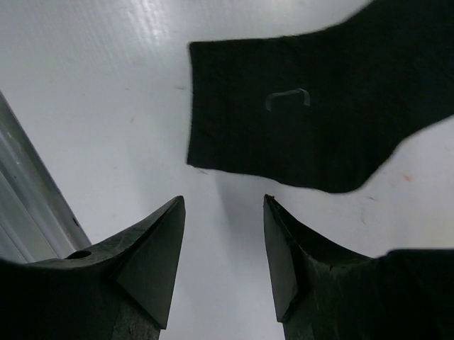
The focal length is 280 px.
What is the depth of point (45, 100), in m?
0.19
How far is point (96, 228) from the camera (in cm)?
22.5
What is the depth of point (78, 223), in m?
0.23
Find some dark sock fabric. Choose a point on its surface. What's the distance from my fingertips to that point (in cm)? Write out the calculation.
Where the fingertips would meet: at (222, 203), depth ~ 14.9 cm
Dark sock fabric: at (376, 72), depth ~ 17.0 cm
Ahead = object depth - fingertip depth = 17.0 - 14.9 = 2.1 cm
Right of the fingertips ~ 9.4 cm
Down from the fingertips ~ -7.8 cm
Straight-line distance = sqrt(ahead**2 + right**2 + down**2) = sqrt(2.1**2 + 9.4**2 + (-7.8)**2) = 12.4 cm
